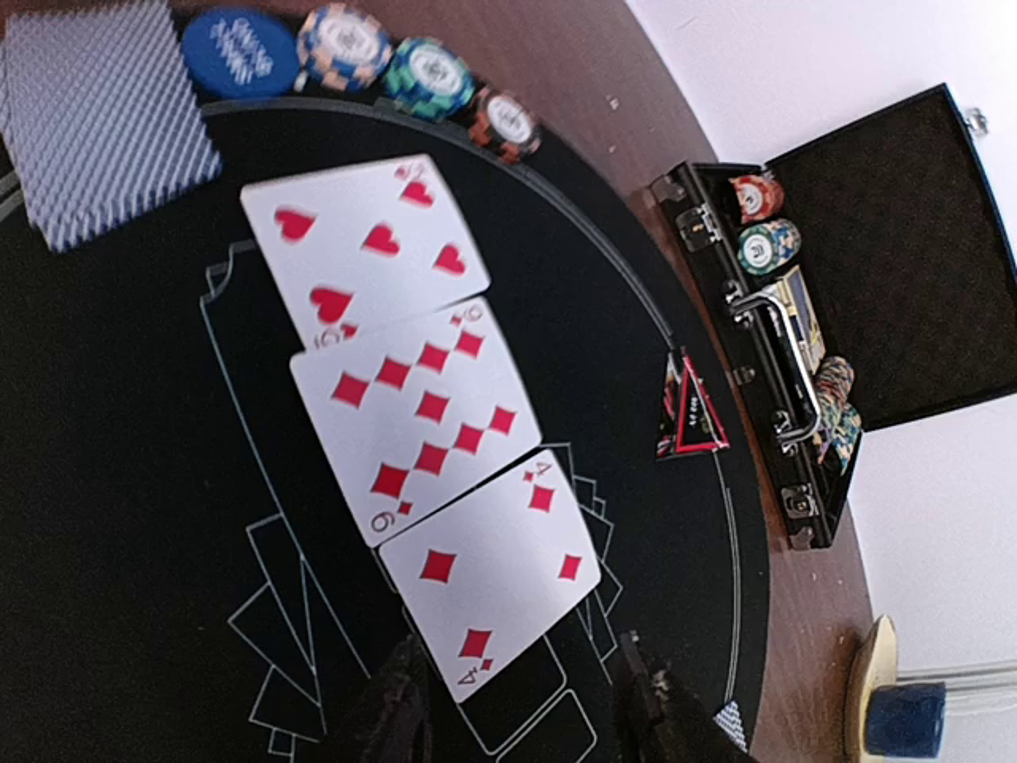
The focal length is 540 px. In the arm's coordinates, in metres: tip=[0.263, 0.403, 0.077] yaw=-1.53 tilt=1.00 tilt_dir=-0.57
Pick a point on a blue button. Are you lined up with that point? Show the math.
Blue button: pixel (239, 51)
Spot straight below the gripper: (524, 666)
Gap right in the image: about -0.077 m
Gap up in the image: about 0.186 m
Image right, in the arm's axes = (cos(yaw), sin(yaw)) = (cos(-1.53), sin(-1.53)) = (0.041, -0.999)
Image up, in the arm's axes = (-sin(yaw), cos(yaw)) = (0.999, 0.041)
Move = gap right * image right + gap up * image up = -0.077 * (0.041, -0.999) + 0.186 * (0.999, 0.041) = (0.183, 0.085) m
Goal = tip + move = (0.263, 0.403) + (0.183, 0.085) = (0.446, 0.488) m
Distance to move = sqrt(0.183^2 + 0.085^2) = 0.202 m
Lined up (within 0.02 m)? 0.202 >= 0.02, so no
